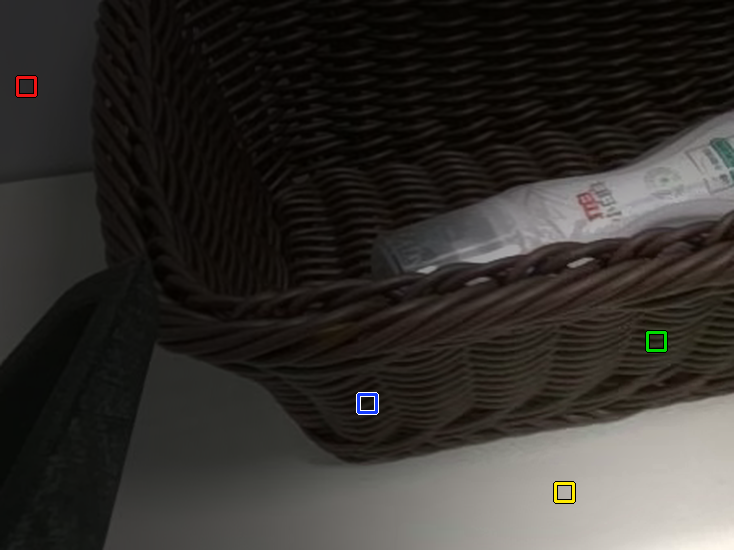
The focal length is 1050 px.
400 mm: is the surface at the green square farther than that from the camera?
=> no
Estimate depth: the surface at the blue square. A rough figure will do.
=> about 283 mm
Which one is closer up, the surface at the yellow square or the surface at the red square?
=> the surface at the yellow square
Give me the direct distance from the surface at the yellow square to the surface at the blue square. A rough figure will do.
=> about 67 mm
